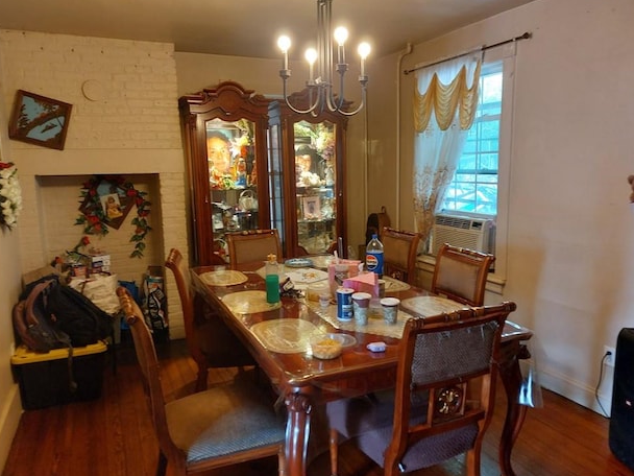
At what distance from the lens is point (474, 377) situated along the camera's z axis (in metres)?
1.53

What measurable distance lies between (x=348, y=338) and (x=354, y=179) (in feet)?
9.99

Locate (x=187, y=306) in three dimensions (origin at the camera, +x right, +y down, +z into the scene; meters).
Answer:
(-0.69, 0.37, 2.53)

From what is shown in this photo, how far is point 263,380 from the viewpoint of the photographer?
275cm

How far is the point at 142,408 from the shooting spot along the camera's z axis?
2.70 metres

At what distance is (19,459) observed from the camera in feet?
7.35

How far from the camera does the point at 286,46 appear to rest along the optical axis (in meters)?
2.10

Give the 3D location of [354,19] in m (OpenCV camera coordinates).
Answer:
(0.23, -1.39, 3.00)

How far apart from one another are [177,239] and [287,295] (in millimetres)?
1778

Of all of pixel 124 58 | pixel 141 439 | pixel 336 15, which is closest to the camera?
pixel 141 439

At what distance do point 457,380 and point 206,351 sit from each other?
4.98 feet

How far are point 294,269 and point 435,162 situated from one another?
4.89ft

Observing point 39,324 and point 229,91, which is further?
point 229,91

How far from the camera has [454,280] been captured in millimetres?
2391

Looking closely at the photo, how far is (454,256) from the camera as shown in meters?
2.41

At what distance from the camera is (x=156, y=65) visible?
138 inches

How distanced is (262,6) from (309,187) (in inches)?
66.1

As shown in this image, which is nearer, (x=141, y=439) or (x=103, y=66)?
(x=141, y=439)

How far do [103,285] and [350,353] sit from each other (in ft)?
7.59

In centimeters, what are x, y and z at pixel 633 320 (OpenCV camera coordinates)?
(160, 42, 239)

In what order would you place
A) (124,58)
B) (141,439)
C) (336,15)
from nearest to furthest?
(141,439) → (336,15) → (124,58)

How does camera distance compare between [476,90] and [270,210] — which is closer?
[476,90]

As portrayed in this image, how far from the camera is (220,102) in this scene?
3633mm
